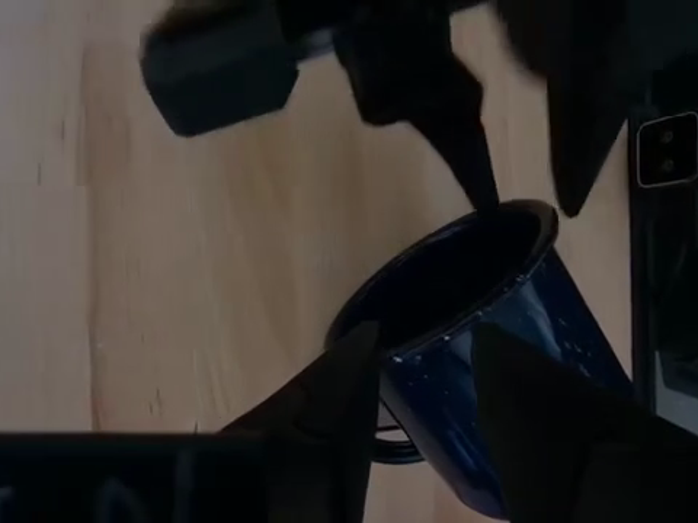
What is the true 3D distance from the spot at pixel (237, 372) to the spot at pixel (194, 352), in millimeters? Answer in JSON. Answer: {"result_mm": 50}
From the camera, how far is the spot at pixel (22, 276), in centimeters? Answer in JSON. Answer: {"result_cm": 24.1}
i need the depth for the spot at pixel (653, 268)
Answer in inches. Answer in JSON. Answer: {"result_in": 12.5}
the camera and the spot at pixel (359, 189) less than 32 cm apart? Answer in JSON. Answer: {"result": true}
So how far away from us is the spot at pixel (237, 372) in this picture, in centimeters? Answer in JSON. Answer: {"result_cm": 21.8}
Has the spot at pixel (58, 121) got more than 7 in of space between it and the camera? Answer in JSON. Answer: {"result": true}
